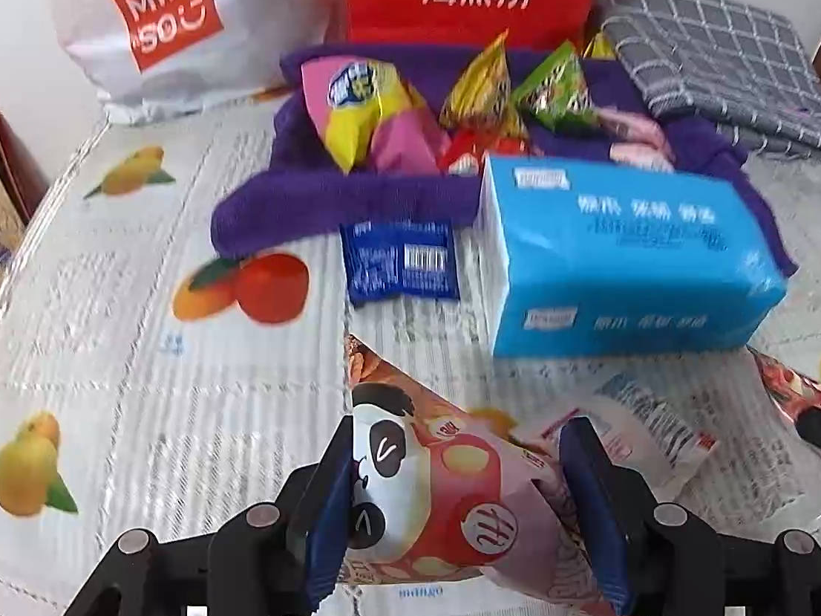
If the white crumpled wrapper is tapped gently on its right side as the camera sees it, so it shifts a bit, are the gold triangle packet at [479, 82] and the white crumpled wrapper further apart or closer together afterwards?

closer together

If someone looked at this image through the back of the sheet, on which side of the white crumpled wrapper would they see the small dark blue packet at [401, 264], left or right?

right

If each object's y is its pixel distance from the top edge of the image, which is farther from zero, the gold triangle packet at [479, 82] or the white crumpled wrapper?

the white crumpled wrapper

